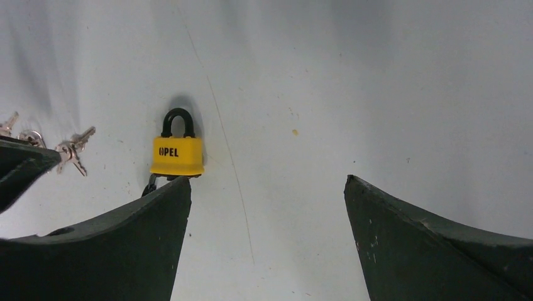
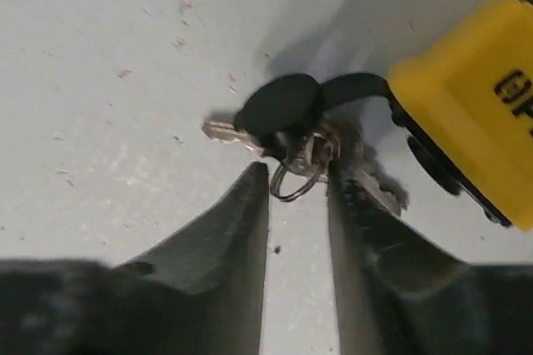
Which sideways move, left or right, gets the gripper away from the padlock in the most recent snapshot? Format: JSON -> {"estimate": "left"}
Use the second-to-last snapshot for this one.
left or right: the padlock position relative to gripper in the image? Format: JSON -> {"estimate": "left"}
